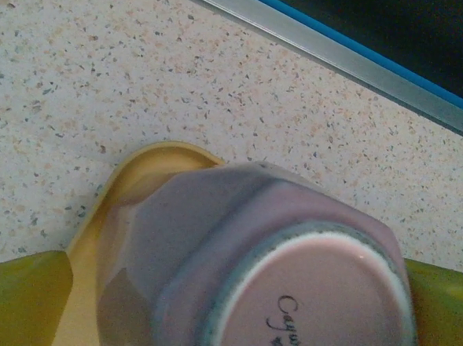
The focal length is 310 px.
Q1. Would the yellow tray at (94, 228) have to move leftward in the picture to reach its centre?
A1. no

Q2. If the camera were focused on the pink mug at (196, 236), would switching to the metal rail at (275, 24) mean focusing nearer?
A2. no

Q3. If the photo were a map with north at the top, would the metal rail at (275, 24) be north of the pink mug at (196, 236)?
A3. yes

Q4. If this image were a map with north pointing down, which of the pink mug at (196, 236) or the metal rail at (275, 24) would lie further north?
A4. the pink mug

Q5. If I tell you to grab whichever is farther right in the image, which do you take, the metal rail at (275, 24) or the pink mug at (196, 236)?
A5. the metal rail

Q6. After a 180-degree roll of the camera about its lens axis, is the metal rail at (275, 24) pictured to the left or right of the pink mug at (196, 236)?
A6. left

